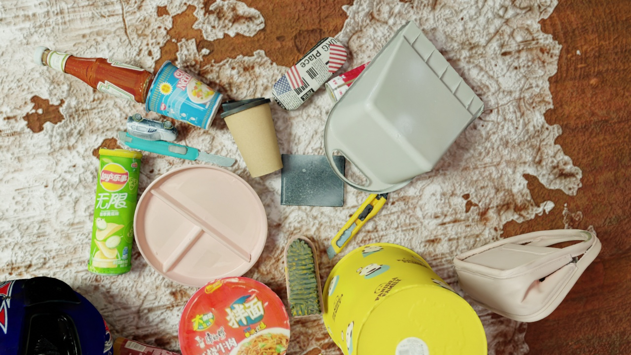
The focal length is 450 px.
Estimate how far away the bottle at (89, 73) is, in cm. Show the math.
Edge pixels: (34, 54), (149, 88)
True size across the view ~ 21.3 cm
Size in pixels = sqrt((149 - 34)**2 + (88 - 54)**2) = 120 px
Depth = focal length * true size / size in pixels = 450 * 21.3 / 120 = 79.9 cm
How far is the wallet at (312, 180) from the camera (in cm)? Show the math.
Edge pixels: (281, 183), (344, 183)
True size across the view ~ 11.8 cm
Size in pixels = 344 - 281 = 63 px
Depth = focal length * true size / size in pixels = 450 * 11.8 / 63 = 84.3 cm
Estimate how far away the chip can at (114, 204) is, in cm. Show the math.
Edge pixels: (120, 149), (108, 275)
True size across the view ~ 22.4 cm
Size in pixels = sqrt((120 - 108)**2 + (275 - 149)**2) = 127 px
Depth = focal length * true size / size in pixels = 450 * 22.4 / 127 = 79.4 cm
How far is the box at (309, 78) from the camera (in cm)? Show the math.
Edge pixels: (276, 103), (341, 43)
True size across the view ~ 16.3 cm
Size in pixels = sqrt((341 - 276)**2 + (103 - 43)**2) = 88 px
Depth = focal length * true size / size in pixels = 450 * 16.3 / 88 = 83.4 cm
